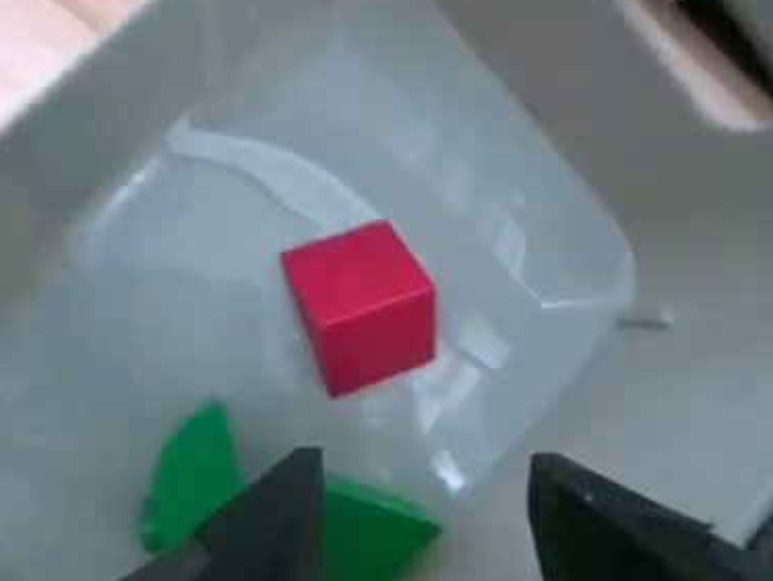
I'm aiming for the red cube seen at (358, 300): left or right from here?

left

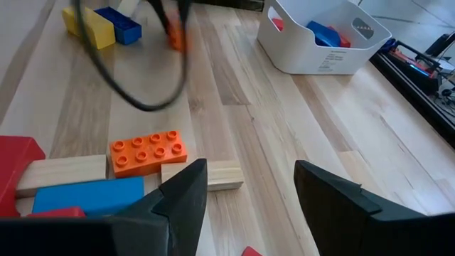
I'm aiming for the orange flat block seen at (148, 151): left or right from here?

left

